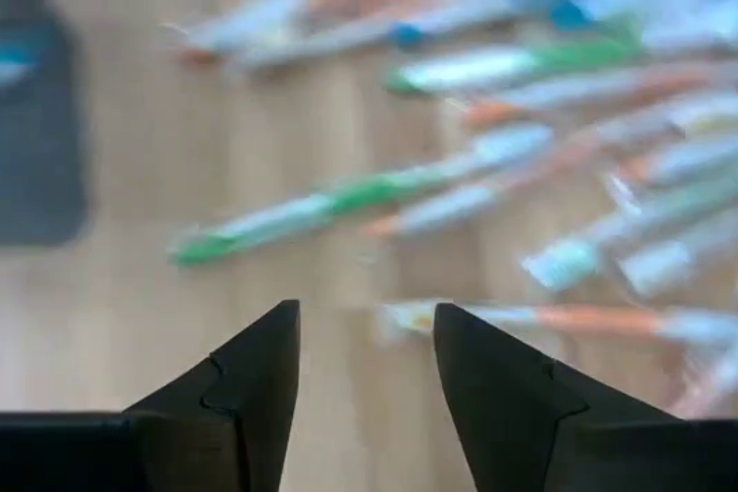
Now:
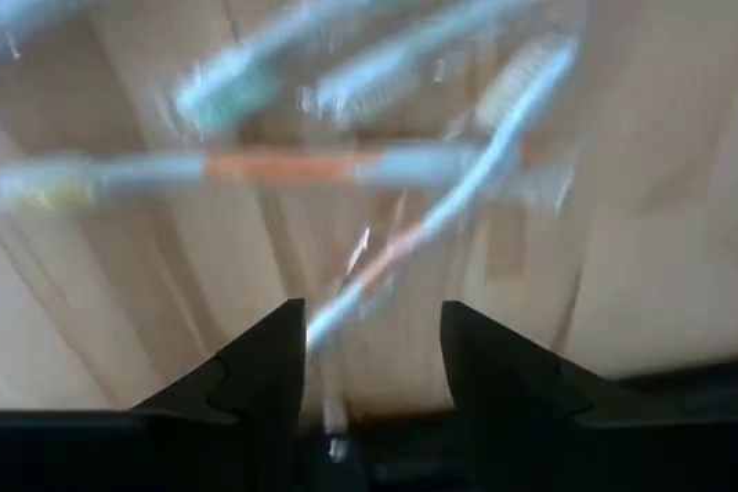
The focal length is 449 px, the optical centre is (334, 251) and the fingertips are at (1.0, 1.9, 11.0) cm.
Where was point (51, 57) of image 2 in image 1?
[443, 243]
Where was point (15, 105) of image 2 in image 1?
[412, 265]
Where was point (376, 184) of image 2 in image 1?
[665, 340]
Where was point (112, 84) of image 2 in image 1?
[478, 260]
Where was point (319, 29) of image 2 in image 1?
[628, 230]
